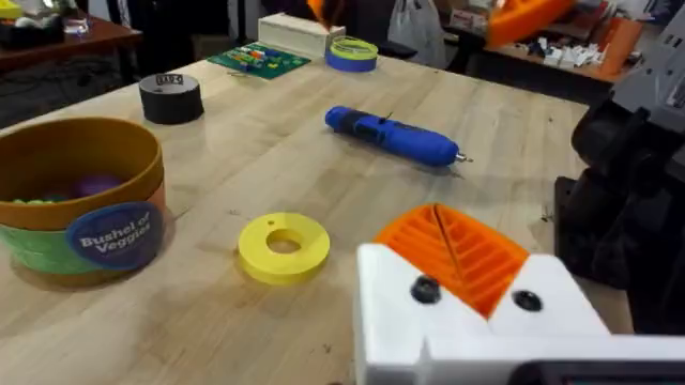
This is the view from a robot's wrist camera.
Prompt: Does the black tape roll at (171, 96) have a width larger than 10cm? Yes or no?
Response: No

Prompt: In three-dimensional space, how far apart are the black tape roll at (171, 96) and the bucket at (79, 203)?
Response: 33.3cm

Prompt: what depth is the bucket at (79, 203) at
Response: 27.8cm

